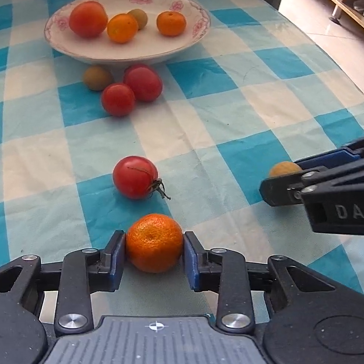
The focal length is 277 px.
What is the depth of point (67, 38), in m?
0.270
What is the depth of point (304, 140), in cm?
21.9
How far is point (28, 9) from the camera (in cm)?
32.9
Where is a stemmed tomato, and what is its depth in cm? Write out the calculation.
Position in the image: (135, 176)
Opposite edges: (113, 178), (159, 177)
Apparent span = √((159 − 113)² + (178 − 177)²) = 46 px
Actual span ≈ 3.0 cm
Distance = focal length × actual span ÷ apparent span = 277 × 3.0 ÷ 46 = 18.1 cm
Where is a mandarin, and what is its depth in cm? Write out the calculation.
Position in the image: (154, 242)
Opposite edges: (154, 213), (154, 273)
Apparent span = 273 − 213 = 60 px
Actual span ≈ 3.2 cm
Distance = focal length × actual span ÷ apparent span = 277 × 3.2 ÷ 60 = 14.8 cm
